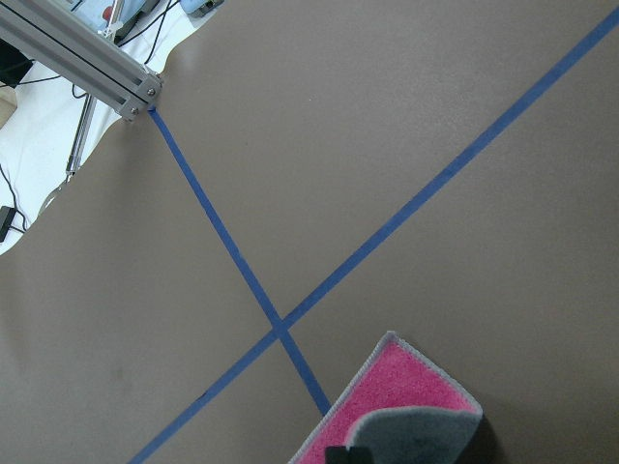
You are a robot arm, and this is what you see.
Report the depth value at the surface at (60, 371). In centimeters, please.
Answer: around 50 cm
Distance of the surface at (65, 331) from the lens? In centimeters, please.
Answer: around 52 cm
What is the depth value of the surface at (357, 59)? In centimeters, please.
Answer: around 42 cm
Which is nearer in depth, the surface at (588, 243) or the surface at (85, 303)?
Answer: the surface at (588, 243)
